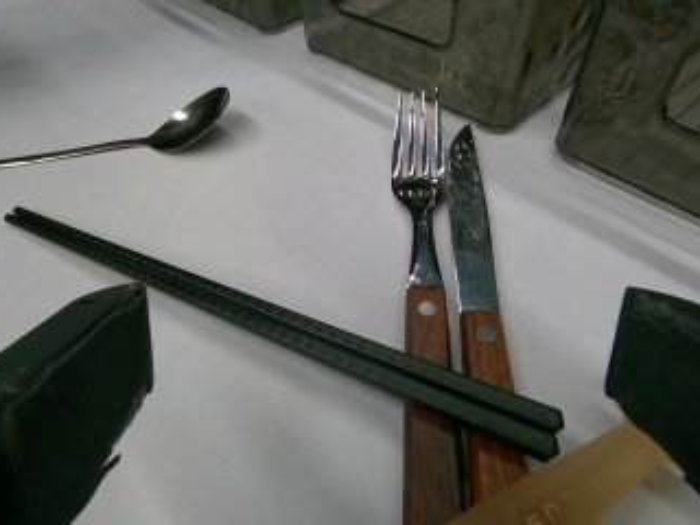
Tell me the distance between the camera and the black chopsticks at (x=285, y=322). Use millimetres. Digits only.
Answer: 155
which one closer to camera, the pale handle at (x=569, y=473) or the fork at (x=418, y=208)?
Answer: pale handle
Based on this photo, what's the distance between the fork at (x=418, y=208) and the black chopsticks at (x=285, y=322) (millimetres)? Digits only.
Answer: 75
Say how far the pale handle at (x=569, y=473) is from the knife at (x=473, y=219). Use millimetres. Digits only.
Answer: 99
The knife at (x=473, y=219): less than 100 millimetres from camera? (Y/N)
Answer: N.
